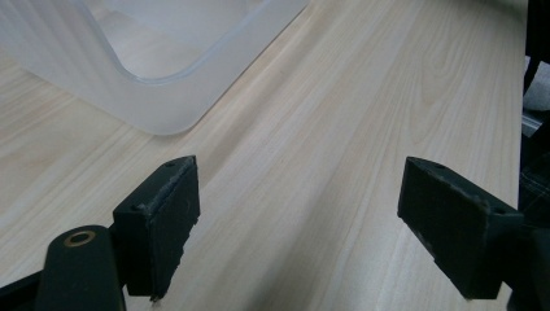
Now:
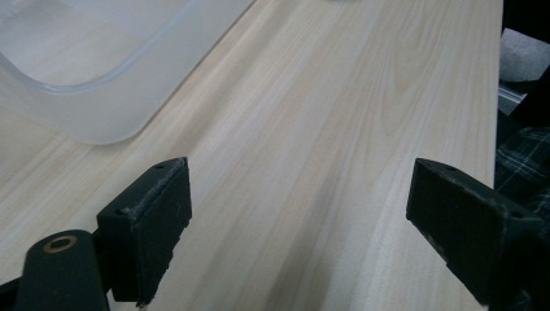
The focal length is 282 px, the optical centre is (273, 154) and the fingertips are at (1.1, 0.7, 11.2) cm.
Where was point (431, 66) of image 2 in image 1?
[456, 84]
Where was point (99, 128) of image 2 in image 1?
[164, 119]
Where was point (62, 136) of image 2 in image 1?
[127, 126]
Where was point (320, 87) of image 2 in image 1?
[353, 98]
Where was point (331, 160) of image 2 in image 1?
[362, 162]
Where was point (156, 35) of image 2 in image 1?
[220, 42]
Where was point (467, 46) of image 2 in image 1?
[491, 66]
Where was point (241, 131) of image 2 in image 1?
[281, 132]
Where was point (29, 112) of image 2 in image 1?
[106, 102]
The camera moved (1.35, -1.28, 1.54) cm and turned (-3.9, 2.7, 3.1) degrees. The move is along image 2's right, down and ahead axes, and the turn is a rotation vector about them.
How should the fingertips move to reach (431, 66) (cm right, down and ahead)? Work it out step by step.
Match in image 1: (456, 84)
Lens distortion: small
With the camera's turn undone = (456, 84) rotated by (3.9, -2.7, -3.1) degrees = (437, 56)
Disparity in y = 56 - 66 = -10 px
Pixels from centre = 56 - 154 = -98 px
Depth = (focal length · move down - pixels from centre · move ahead) / disparity = (282 · (-1.28) - (-98) · 1.54) / (-10) = (-360.96 - (-150.92)) / (-10) = -210.04 / (-10) = 21.0 cm
Right of the camera ≈ 11.9 cm
Down from the camera ≈ -6.7 cm
From the fingertips = (right, down, depth) - fingertips = (11.9, -6.7, 21.0) - (1.1, 0.7, 11.2) = (10.8, -7.4, 9.8) cm
Between the fingers? no
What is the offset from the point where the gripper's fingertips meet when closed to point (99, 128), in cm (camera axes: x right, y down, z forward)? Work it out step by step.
Match in image 1: (164, 119)
Lens distortion: small
With the camera's turn undone = (164, 119) rotated by (3.9, -2.7, -3.1) degrees = (145, 105)
Disparity in x = 145 - 99 = 46 px
Pixels from centre = 145 - 273 = -128 px
Depth = (focal length · move right - pixels from centre · move ahead) / disparity = (282 · 1.35 - (-128) · 1.54) / 46 = (380.7 - (-197.12)) / 46 = 577.82 / 46 = 12.6 cm
Right of the camera = (x - centre x) · depth / focal length = (99 - 273) · 12.6 / 282 = -7.8 cm
Down from the camera = (y - centre y) · depth / focal length = (128 - 154) · 12.6 / 282 = -1.2 cm
From the fingertips = (right, down, depth) - fingertips = (-7.8, -1.2, 12.6) - (1.1, 0.7, 11.2) = (-8.9, -1.9, 1.4) cm
Between the fingers? no
